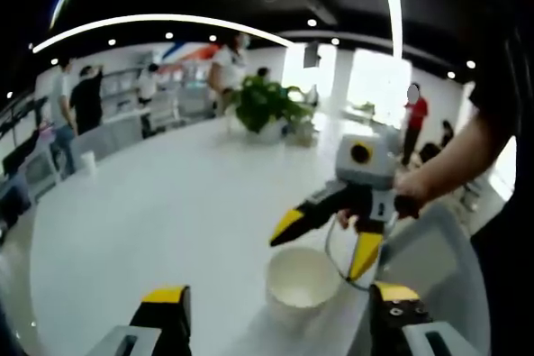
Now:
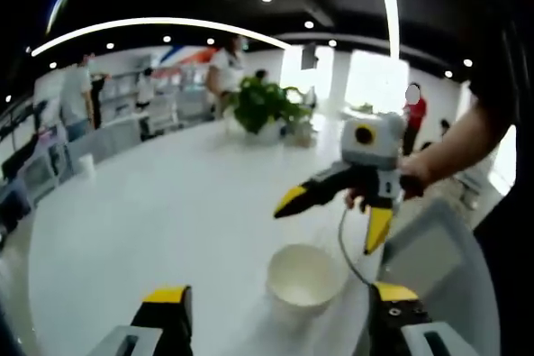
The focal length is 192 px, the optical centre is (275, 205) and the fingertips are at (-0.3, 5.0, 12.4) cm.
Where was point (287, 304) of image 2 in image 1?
[285, 305]
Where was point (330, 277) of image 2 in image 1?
[329, 278]
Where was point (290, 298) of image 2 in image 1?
[288, 300]
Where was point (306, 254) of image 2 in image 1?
[305, 256]
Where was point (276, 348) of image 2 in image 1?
[275, 347]
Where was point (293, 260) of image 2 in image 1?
[292, 262]
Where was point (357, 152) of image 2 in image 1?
[353, 171]
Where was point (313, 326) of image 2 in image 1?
[311, 327]
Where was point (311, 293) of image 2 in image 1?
[309, 294]
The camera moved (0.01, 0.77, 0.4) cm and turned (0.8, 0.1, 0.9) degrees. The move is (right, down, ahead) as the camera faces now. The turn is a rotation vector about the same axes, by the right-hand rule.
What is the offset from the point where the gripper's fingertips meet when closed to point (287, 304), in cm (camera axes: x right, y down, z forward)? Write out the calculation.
Same point in image 1: (285, 305)
Lens distortion: small
Without the rotation = (285, 305) rotated by (-0.8, -0.1, -0.9) degrees = (286, 308)
Shift in y = 308 - 304 = 4 px, too small to triangulate
Depth by eye ~ 15.8 cm
Right of the camera ~ 1.1 cm
Down from the camera ~ 9.0 cm
From the fingertips = (right, down, depth) - fingertips = (1.1, 9.0, 15.8) - (-0.3, 5.0, 12.4) = (1.4, 4.0, 3.4) cm
Between the fingers? no
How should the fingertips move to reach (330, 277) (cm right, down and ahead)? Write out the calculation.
Same point in image 1: (329, 278)
Lens distortion: small
Without the rotation = (329, 278) rotated by (-0.8, -0.1, -0.9) degrees = (330, 280)
Shift in y = 280 - 277 = 3 px, too small to triangulate
Depth by eye ~ 18.3 cm
Right of the camera ~ 5.8 cm
Down from the camera ~ 7.4 cm
From the fingertips = (right, down, depth) - fingertips = (5.8, 7.4, 18.3) - (-0.3, 5.0, 12.4) = (6.1, 2.4, 5.9) cm
Between the fingers? no
